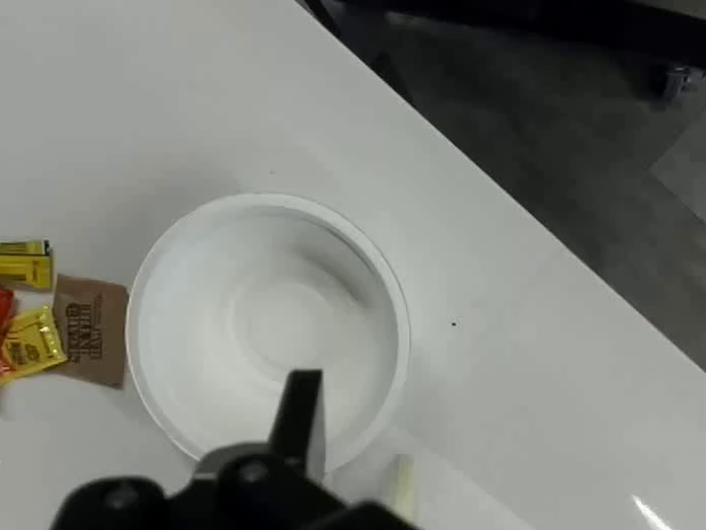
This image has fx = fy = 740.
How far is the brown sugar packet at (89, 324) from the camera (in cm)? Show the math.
Real span ≈ 6.3 cm
Edge pixels: (88, 380), (91, 280)
Apparent span = √((91 − 88)² + (380 − 280)²) = 100 px
Distance from the camera = focal length × real span ÷ apparent span = 740 × 6.3 ÷ 100 = 46.6 cm
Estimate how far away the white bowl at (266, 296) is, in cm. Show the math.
Real span ≈ 15.3 cm
Edge pixels: (129, 316), (408, 340)
Apparent span = √((408 − 129)² + (340 − 316)²) = 280 px
Distance from the camera = focal length × real span ÷ apparent span = 740 × 15.3 ÷ 280 = 40.4 cm
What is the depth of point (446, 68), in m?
1.267
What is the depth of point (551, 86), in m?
1.249
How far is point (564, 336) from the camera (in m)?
0.430
